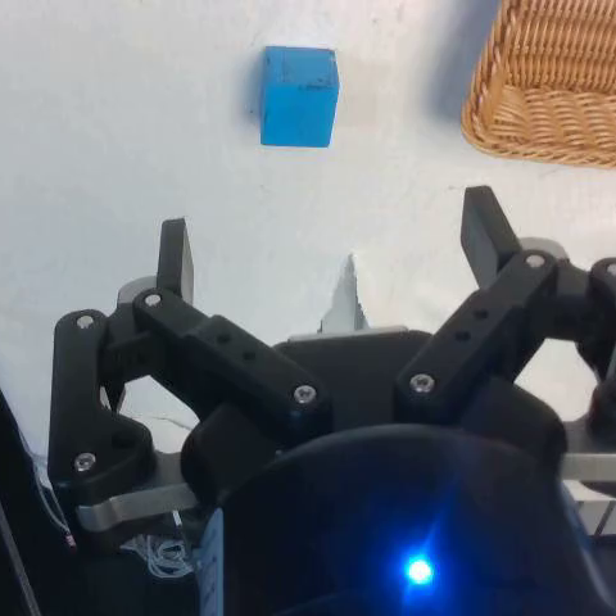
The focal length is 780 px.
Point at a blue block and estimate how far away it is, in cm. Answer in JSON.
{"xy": [299, 94], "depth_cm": 52.5}
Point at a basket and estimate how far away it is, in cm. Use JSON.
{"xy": [555, 89], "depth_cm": 56.0}
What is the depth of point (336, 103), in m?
0.529
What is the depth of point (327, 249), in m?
0.692
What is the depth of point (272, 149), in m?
0.616
